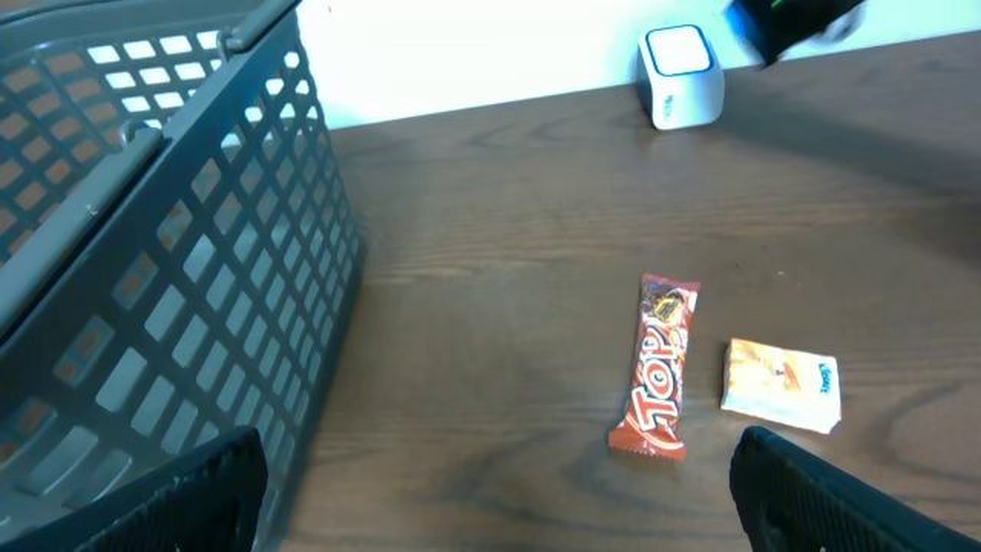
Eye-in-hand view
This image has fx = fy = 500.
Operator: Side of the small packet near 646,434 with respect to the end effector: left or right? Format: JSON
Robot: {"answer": "right"}
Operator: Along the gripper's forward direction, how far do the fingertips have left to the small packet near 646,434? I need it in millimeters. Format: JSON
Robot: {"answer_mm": 205}
